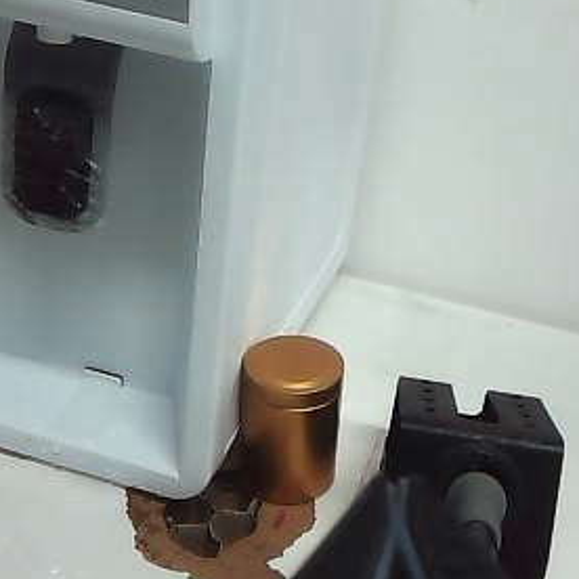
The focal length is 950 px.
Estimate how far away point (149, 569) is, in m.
0.394
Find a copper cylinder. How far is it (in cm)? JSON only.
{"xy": [290, 372], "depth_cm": 42.3}
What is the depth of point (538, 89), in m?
0.570
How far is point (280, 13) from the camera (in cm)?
36.3
